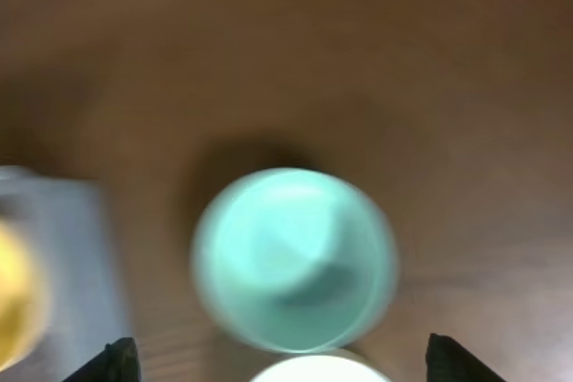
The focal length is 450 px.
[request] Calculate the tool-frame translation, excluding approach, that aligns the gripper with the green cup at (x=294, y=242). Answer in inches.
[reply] 0.6 inches right / 3.9 inches down
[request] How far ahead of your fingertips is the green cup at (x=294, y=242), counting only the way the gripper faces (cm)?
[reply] Approximately 22.0 centimeters
